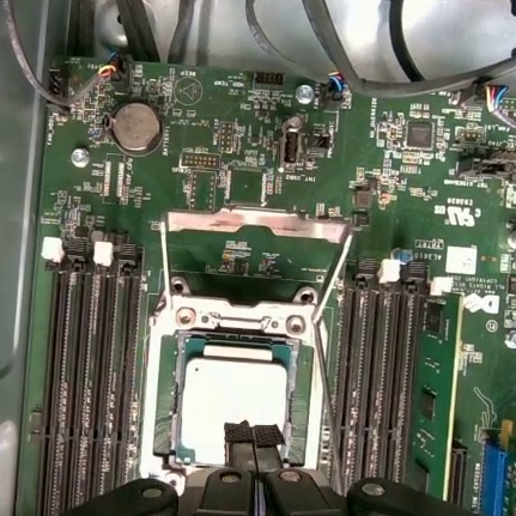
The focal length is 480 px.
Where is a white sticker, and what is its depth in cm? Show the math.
Location: (461, 258)
Opposite edges: (447, 259), (475, 261)
Apparent size = √((475 − 447)² + (261 − 259)²) = 28 px
Physical size ≈ 1.3 cm
Depth = focal length × physical size / apparent size = 480 × 1.3 / 28 = 22.3 cm
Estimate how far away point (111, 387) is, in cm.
20.1
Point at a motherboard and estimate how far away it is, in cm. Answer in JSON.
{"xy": [246, 225], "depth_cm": 19.9}
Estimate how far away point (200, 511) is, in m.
0.092
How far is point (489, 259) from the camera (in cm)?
20.5
